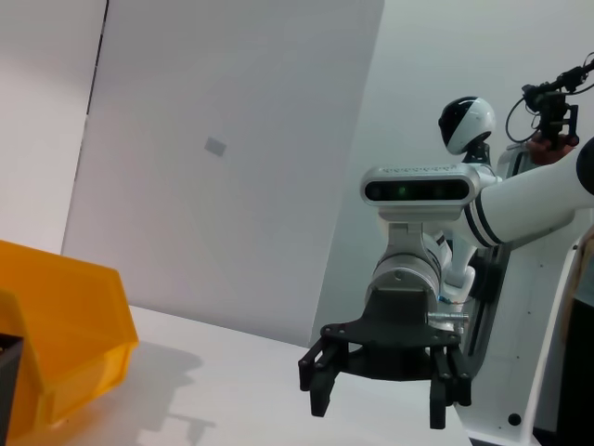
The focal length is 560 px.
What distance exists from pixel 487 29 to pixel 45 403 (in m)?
2.649

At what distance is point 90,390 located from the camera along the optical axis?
456 mm

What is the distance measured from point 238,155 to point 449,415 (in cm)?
45.8

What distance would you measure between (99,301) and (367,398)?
0.338 m

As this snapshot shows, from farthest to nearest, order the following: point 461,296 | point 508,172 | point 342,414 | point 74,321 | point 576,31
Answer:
point 576,31 → point 508,172 → point 461,296 → point 342,414 → point 74,321

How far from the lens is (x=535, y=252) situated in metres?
1.940

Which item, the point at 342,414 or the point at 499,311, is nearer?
the point at 342,414

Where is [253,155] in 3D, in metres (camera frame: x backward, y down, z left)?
(-0.848, -0.105, 0.055)

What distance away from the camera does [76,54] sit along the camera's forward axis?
79.0cm

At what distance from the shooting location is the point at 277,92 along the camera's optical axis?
84.1cm

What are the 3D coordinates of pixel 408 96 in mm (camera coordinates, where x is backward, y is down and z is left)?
(-2671, -608, -555)

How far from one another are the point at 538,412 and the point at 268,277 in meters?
1.610

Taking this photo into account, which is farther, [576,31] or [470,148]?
[576,31]

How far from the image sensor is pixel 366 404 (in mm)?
657

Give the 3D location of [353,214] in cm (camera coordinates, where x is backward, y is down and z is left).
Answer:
(-272.4, -5.4, -30.1)

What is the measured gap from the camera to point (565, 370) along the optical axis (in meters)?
1.510

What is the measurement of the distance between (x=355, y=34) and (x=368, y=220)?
1.932 m

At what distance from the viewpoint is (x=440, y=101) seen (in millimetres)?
2664

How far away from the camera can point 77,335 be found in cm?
51.8

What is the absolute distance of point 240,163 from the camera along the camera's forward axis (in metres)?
0.849

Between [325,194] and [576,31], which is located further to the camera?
[576,31]

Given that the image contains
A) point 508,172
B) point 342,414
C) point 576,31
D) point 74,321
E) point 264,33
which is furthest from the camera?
point 576,31

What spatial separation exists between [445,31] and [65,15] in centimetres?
221.6
